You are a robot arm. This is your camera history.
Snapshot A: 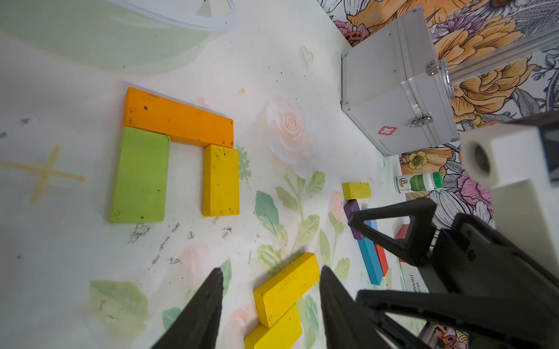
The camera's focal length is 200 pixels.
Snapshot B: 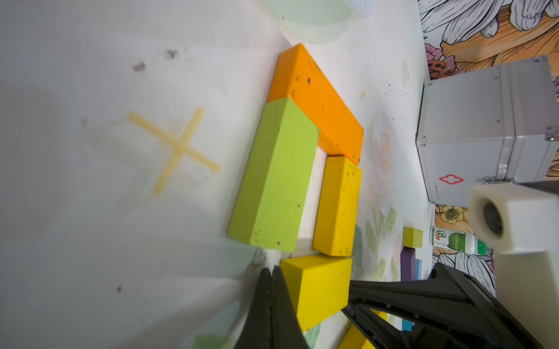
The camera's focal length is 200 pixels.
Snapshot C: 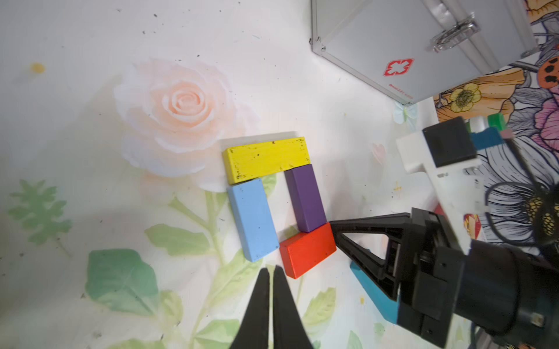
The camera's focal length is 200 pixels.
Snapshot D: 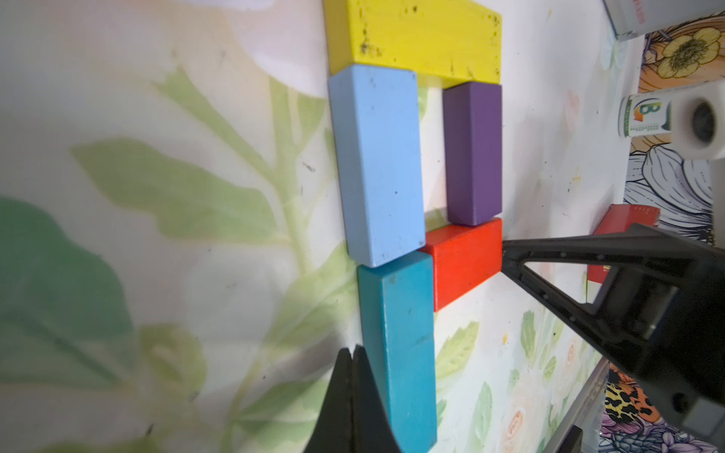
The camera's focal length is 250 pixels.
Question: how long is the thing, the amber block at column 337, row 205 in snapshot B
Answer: The actual length of the amber block at column 337, row 205 in snapshot B is close to 0.058 metres.

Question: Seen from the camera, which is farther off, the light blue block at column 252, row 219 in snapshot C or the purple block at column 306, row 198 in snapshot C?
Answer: Comparing the light blue block at column 252, row 219 in snapshot C with the purple block at column 306, row 198 in snapshot C, the object at greater depth is the purple block.

